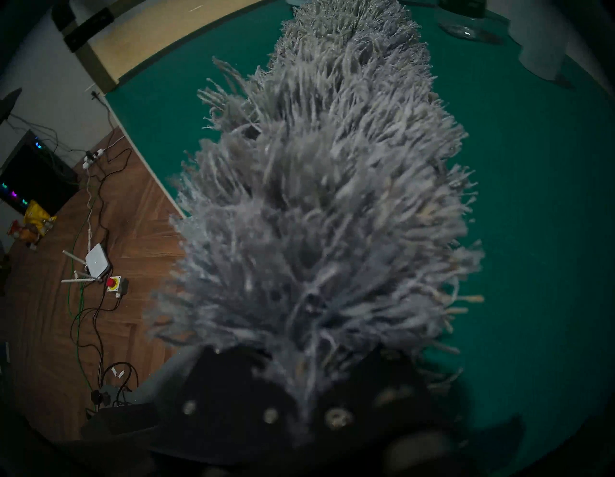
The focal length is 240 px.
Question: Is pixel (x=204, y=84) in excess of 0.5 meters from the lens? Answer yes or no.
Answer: no

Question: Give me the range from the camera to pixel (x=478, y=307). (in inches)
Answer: It's roughly 4.2 inches from the lens.

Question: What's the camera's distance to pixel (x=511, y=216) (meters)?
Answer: Looks like 0.123 meters.

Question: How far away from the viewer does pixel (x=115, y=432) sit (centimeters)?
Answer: Depth: 44.1 centimeters.

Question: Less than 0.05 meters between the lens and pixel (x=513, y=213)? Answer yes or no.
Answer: no

